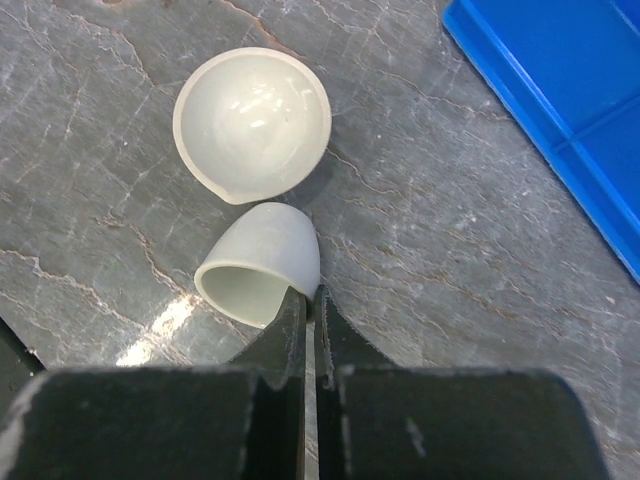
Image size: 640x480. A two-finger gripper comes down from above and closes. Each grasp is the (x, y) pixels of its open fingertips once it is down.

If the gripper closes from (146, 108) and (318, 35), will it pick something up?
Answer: No

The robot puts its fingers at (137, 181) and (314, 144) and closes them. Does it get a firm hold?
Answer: No

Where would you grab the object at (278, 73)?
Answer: [[167, 171], [348, 105]]

